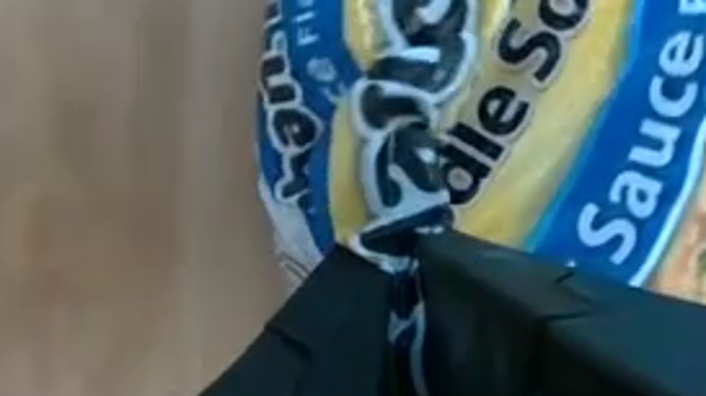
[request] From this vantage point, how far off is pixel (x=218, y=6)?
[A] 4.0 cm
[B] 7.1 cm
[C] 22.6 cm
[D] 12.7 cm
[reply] [D]
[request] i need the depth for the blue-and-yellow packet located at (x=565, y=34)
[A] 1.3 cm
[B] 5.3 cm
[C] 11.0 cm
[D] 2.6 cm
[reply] [C]
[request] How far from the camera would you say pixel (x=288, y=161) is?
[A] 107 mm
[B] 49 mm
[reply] [A]
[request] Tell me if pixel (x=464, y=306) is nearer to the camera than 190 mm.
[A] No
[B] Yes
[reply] [B]
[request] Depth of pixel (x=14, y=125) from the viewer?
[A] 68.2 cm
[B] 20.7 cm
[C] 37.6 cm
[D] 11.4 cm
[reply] [D]
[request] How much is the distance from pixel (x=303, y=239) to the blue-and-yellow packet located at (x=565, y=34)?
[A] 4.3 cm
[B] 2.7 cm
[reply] [A]
